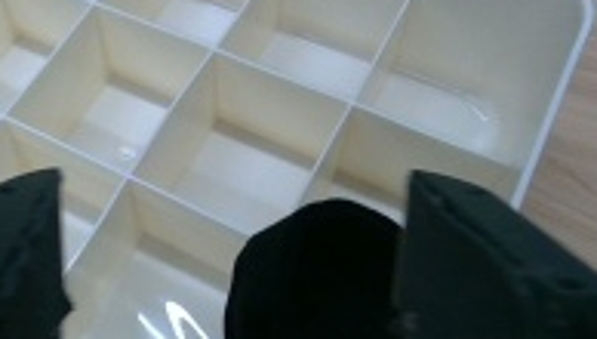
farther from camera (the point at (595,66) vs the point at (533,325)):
the point at (595,66)
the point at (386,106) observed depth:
31 cm
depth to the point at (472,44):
29 cm
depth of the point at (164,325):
25 cm
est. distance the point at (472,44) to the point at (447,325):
22 cm
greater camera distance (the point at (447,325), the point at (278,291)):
the point at (278,291)
